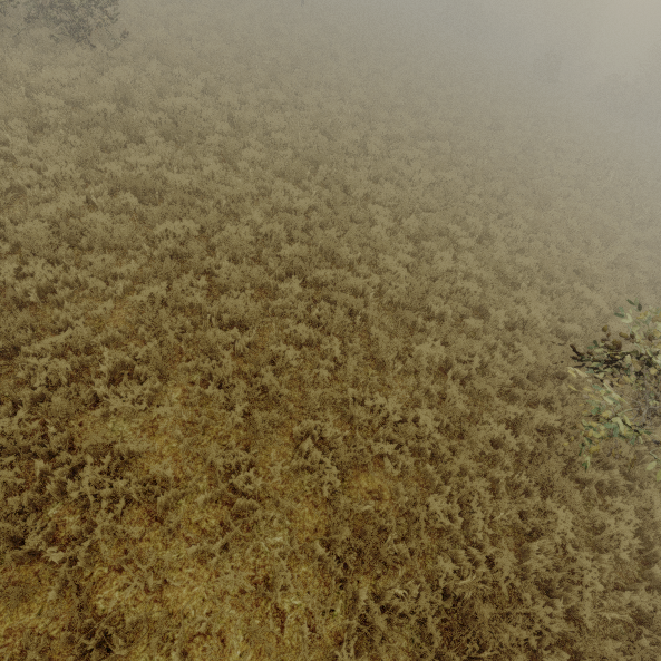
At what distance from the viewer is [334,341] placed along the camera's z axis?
271 inches

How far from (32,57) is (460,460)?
16476 millimetres

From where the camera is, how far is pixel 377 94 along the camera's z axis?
1881 cm

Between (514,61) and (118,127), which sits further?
(514,61)

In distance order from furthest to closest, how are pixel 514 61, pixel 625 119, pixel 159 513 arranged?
pixel 514 61 > pixel 625 119 > pixel 159 513

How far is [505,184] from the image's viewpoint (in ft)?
48.2

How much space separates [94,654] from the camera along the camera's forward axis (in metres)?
3.57

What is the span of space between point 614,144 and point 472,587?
107 feet

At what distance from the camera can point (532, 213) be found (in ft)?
42.5

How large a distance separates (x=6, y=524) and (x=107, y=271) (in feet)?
14.5

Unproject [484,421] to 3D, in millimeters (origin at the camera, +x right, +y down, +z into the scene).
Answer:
(3093, 1835, 7044)

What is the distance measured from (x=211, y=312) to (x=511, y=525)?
21.2 feet

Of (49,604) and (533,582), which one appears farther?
(533,582)

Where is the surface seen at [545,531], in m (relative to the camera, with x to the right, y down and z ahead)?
(3.51, 3.27, 5.67)

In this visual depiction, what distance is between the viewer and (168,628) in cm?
381

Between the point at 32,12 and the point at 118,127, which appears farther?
the point at 32,12

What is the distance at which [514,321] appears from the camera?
8.80m

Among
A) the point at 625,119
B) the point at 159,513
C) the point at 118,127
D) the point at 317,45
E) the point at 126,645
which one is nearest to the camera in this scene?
the point at 126,645

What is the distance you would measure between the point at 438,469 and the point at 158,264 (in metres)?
6.45

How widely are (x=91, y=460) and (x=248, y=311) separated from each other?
3.52 m

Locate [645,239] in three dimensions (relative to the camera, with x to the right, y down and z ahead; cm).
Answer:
(1380, -399, 1522)

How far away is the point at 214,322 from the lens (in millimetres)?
6665

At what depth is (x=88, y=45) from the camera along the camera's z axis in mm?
12808
